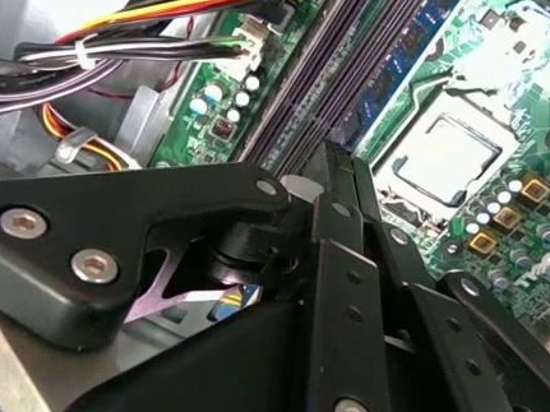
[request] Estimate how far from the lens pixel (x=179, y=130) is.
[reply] It's about 24.8 centimeters away.
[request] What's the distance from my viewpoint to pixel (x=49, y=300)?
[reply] It's about 7.0 centimeters away.
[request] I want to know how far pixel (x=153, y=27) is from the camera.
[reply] I'd say 17.6 centimeters.
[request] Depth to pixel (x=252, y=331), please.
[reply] Pixel (x=252, y=331) sits about 8.1 centimeters away.
